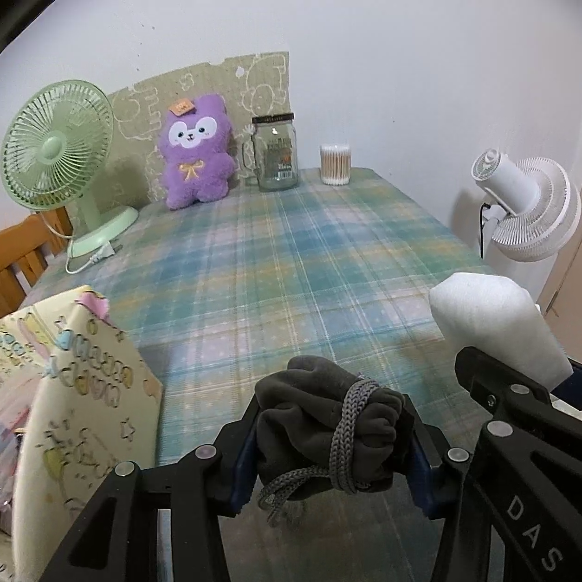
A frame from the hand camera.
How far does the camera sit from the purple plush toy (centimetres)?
Depth: 38 centimetres.
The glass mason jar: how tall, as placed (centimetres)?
It's 13 centimetres tall.
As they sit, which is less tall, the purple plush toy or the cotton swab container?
The cotton swab container is less tall.
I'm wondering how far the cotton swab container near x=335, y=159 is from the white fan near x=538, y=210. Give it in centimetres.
Roughly 46 centimetres in a straight line.
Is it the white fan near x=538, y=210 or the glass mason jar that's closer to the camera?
It looks like the glass mason jar is nearer.
